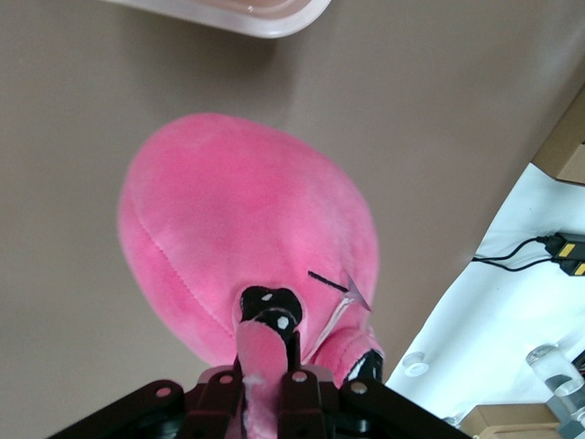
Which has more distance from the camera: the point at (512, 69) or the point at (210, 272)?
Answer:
the point at (512, 69)
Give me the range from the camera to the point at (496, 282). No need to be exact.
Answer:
752 mm
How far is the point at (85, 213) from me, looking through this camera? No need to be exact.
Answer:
500 mm
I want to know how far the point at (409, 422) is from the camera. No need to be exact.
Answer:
93 mm
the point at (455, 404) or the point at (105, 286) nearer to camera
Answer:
the point at (105, 286)
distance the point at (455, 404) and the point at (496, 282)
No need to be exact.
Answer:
515 mm
